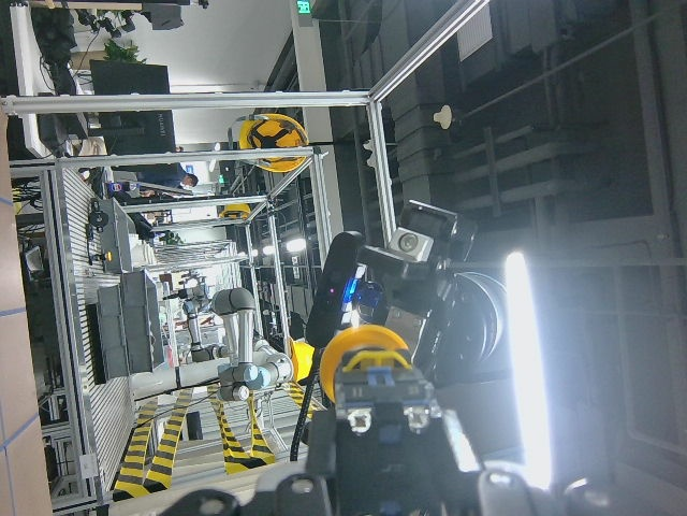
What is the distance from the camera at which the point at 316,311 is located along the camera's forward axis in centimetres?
34.4

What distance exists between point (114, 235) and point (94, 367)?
24.84 inches

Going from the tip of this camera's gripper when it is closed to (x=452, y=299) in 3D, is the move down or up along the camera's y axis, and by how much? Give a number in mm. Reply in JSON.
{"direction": "up", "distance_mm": 36}

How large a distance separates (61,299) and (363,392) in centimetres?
183.7

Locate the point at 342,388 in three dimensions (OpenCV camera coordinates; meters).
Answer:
(-0.002, 0.040, 0.151)

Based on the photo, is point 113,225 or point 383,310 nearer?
point 383,310

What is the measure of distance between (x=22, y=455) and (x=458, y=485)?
47.40 inches

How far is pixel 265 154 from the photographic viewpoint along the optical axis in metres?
1.83

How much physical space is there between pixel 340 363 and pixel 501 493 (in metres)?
0.08

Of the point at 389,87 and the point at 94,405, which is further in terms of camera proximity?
the point at 94,405

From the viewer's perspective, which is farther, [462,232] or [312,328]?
[312,328]

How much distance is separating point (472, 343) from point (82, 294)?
185.3cm

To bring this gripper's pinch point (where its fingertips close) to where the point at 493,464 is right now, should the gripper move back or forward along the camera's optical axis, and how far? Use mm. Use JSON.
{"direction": "back", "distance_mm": 32}

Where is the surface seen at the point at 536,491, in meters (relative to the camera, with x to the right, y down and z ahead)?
(0.042, 0.053, 0.112)

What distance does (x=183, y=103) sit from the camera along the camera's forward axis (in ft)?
4.17

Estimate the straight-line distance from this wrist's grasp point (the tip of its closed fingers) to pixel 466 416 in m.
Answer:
0.16

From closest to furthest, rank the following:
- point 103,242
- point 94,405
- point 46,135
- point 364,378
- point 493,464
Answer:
1. point 493,464
2. point 364,378
3. point 46,135
4. point 94,405
5. point 103,242

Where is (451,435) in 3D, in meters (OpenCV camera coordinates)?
(0.028, 0.049, 0.136)

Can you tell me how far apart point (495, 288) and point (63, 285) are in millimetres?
1679

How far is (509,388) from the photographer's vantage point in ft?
1.46

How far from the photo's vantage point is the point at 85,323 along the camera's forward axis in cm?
187.2

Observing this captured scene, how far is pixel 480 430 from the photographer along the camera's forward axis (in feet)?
1.00

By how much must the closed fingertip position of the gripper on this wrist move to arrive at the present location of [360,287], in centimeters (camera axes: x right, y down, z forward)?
(-0.4, -3.9, 16.4)

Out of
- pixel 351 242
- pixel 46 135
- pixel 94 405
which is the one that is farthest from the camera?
pixel 94 405

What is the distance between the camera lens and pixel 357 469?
0.13 metres

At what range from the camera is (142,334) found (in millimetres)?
2055

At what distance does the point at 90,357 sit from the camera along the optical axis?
1.91 m
